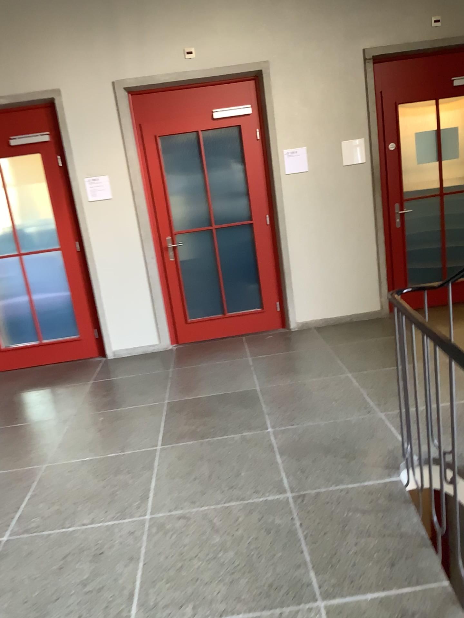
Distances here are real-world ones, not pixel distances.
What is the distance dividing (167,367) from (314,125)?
2559 mm

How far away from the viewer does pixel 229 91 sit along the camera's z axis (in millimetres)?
4652

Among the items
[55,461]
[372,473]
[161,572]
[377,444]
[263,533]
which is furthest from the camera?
[55,461]

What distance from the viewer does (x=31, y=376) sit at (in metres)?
4.71

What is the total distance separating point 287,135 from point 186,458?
3084mm

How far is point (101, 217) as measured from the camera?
4.75 metres

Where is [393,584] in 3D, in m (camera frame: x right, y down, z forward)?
(0.59, 1.02, 1.90)

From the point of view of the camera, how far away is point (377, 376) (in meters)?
3.74

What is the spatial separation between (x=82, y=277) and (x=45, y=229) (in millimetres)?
555

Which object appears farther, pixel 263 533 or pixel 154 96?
pixel 154 96

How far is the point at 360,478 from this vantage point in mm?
2562

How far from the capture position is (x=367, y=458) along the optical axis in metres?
2.72

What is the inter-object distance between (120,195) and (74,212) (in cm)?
46

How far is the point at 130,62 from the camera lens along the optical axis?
447cm

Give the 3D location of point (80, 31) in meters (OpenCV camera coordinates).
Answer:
(-1.30, -2.35, 4.39)

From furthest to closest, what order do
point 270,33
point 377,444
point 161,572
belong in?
point 270,33, point 377,444, point 161,572

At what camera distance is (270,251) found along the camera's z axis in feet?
16.1

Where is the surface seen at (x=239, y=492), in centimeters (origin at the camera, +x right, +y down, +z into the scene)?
(3, 93, 258)

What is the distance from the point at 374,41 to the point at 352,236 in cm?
173

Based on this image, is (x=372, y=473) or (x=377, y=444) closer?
(x=372, y=473)

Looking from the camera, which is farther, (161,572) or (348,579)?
(161,572)

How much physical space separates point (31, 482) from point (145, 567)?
1103 millimetres

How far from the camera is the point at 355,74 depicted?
4.64 meters
